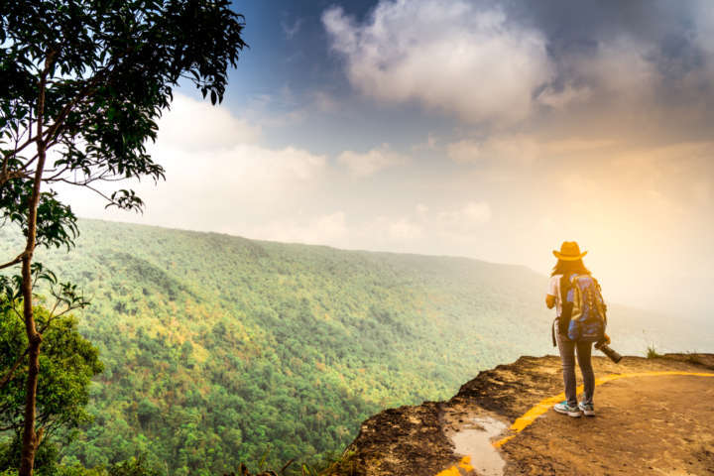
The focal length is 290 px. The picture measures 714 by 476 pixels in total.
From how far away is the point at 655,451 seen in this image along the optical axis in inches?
102

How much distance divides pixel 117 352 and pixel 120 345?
6.24 ft

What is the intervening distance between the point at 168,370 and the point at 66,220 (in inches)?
2203

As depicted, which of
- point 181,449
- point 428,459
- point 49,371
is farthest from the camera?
point 181,449

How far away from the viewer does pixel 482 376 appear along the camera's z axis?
5.00 meters

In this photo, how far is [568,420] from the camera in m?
3.19

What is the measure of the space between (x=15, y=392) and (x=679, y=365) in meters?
15.2

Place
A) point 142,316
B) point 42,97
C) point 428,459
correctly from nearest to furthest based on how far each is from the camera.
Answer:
point 428,459 < point 42,97 < point 142,316

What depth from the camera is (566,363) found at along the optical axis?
333 centimetres

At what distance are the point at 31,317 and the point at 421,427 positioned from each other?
4.33 meters

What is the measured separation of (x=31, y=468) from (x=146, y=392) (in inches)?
2034

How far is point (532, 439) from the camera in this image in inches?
112

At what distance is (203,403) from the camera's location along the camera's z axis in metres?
45.3

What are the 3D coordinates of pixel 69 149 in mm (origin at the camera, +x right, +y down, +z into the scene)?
(-3812, -1178, 3834)

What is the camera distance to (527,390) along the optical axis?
4.23m

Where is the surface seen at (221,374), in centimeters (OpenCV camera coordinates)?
(-2455, 2473, 5238)

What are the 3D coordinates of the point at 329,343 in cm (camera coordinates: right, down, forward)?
(-738, 2860, 7819)

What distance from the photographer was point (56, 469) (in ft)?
29.7

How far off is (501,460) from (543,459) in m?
0.36

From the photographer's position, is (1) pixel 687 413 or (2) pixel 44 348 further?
(2) pixel 44 348

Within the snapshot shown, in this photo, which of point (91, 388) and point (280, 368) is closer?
point (91, 388)

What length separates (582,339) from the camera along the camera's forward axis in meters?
3.21

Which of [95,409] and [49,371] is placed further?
[95,409]
